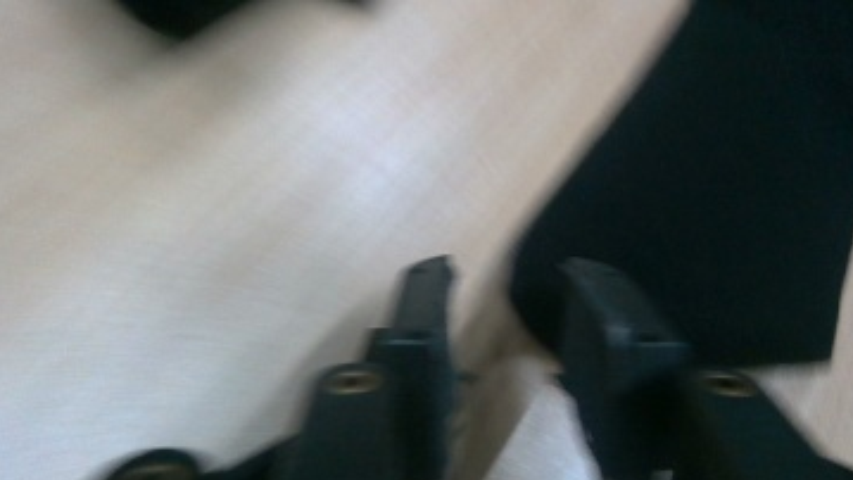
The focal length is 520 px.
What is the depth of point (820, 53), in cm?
18.7
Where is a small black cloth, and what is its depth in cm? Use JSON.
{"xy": [706, 200], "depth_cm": 14.9}
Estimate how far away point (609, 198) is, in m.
0.142
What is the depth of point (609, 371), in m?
0.076
